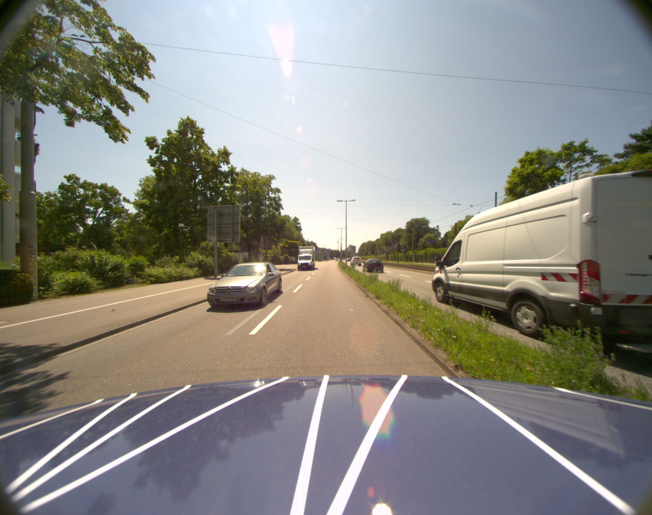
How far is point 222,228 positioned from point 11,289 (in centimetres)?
1210

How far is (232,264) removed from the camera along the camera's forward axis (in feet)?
76.9

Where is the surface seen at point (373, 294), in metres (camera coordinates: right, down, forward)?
(1.76, 1.38, 8.53)

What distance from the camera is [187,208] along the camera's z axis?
82.9 feet

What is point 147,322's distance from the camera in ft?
19.6

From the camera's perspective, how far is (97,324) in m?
5.80

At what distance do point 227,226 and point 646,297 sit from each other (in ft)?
65.2

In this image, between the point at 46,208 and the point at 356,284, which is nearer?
the point at 356,284

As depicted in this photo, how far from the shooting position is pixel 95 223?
3589cm

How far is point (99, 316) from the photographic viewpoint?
6.57 meters

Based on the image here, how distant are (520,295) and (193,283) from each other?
50.7ft

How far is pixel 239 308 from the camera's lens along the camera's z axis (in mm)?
7848

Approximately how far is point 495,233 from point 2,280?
13.5 meters

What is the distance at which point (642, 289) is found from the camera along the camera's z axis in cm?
268

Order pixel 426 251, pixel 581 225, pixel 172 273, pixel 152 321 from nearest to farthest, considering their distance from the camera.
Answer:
pixel 581 225 < pixel 152 321 < pixel 172 273 < pixel 426 251

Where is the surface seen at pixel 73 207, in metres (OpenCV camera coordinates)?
(-36.46, -7.13, 33.51)

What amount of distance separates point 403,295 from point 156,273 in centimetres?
1358

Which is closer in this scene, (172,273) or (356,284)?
(356,284)

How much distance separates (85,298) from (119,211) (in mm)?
37599

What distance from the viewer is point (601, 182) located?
3.19m

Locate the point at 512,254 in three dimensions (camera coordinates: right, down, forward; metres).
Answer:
(3.71, -0.05, 4.58)

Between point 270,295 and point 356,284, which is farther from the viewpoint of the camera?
point 356,284

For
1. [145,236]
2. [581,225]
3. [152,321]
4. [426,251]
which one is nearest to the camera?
[581,225]
